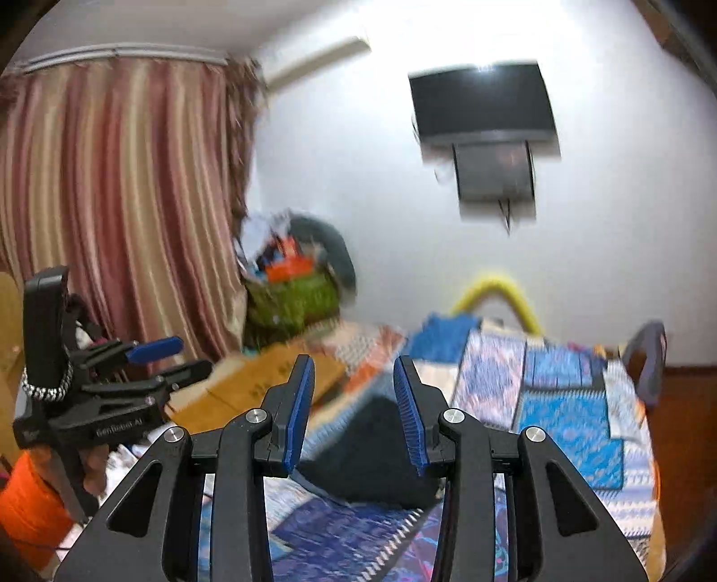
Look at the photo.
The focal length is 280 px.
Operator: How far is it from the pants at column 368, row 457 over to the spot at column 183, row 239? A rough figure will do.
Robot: Approx. 63 inches
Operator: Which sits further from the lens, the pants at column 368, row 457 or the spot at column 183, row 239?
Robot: The spot at column 183, row 239
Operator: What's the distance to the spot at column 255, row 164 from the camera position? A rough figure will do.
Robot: Approx. 80 inches
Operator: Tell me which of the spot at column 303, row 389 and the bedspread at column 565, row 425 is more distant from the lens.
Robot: The bedspread at column 565, row 425
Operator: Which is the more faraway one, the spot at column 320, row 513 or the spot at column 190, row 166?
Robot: The spot at column 190, row 166
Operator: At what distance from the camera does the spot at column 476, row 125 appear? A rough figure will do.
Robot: Approx. 44 inches
